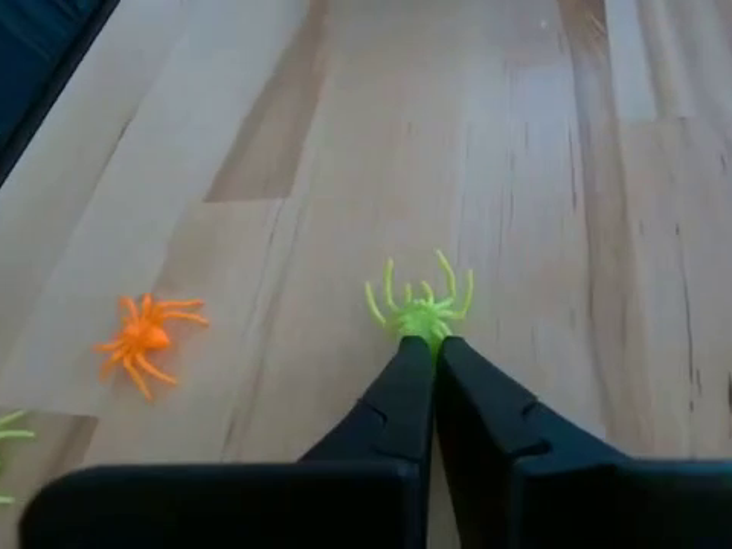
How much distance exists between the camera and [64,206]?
17.2 cm

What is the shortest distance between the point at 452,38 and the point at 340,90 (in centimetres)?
3.7

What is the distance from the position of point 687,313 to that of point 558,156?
0.151 ft

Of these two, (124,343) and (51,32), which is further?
(51,32)

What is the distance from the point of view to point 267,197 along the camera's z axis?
0.463ft

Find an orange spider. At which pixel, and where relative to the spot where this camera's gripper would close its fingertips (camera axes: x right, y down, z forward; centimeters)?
(145, 336), offset (-7.3, -0.3, 2.2)

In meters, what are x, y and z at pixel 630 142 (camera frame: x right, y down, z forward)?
(0.061, -0.030, 0.110)

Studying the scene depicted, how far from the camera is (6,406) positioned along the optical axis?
137 mm

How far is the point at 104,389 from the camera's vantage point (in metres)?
0.13

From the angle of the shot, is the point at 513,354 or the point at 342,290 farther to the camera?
the point at 342,290

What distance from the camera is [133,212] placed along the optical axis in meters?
0.16

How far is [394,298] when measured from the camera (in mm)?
113

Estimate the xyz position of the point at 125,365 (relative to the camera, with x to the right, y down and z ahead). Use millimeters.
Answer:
(-61, 23, 129)

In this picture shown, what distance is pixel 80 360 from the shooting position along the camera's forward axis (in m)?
0.14

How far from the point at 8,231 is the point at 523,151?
0.567 ft

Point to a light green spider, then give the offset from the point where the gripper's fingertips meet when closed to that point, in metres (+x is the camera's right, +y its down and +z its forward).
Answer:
(420, 310), offset (-0.005, -0.011, 0.000)

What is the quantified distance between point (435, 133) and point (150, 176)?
3.72 inches

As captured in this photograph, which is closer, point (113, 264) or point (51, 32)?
point (113, 264)

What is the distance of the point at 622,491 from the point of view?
36 millimetres
